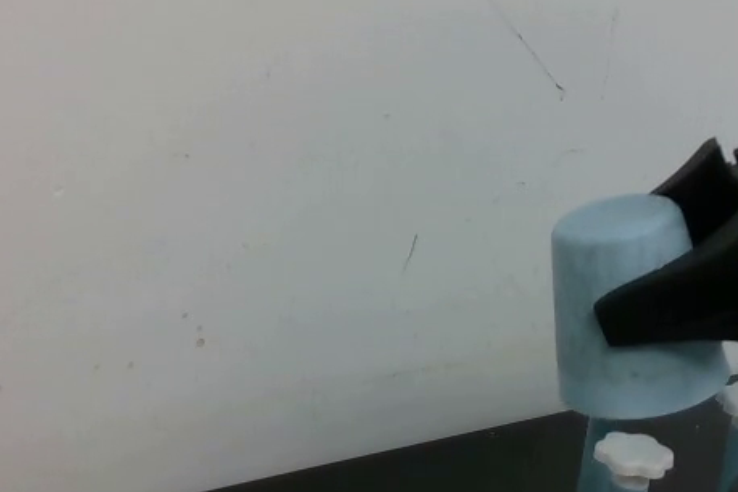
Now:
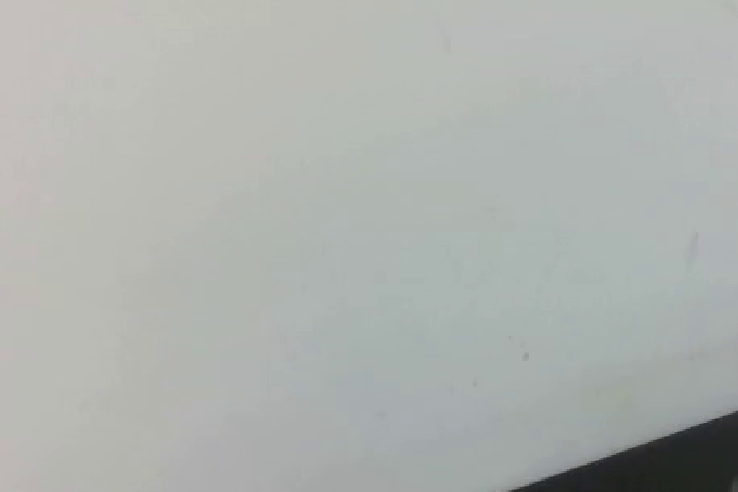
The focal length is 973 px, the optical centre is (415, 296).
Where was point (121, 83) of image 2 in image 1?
out of view
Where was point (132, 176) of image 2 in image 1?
out of view
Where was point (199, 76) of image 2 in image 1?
out of view
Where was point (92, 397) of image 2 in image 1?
out of view
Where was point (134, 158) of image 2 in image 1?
out of view
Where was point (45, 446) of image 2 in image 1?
out of view
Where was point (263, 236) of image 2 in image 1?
out of view
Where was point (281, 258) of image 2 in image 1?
out of view
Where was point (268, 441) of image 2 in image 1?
out of view
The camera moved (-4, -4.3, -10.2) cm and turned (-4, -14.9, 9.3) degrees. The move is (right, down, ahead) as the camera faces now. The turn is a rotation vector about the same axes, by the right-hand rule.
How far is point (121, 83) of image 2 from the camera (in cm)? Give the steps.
Match in image 1: out of view, so can't triangulate
Depth ≈ 41.5 cm
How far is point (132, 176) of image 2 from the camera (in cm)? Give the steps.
Match in image 1: out of view, so can't triangulate
Depth ≈ 43.0 cm
